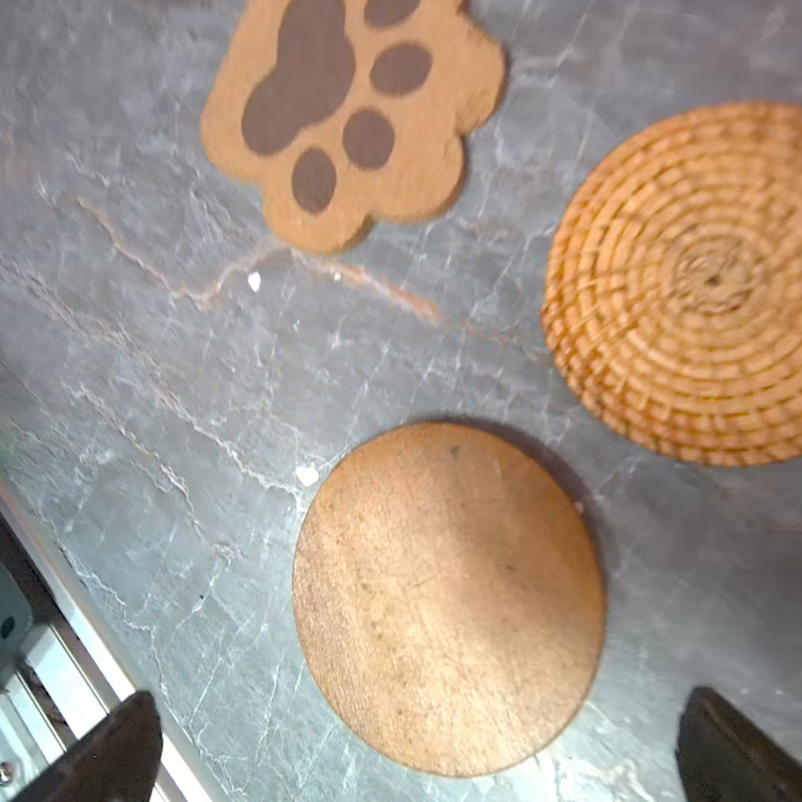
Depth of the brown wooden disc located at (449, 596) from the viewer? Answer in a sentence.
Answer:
The brown wooden disc located at (449, 596) is at a depth of 0.181 m.
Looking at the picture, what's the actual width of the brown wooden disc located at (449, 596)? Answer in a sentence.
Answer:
The brown wooden disc located at (449, 596) has a width of 0.108 m.
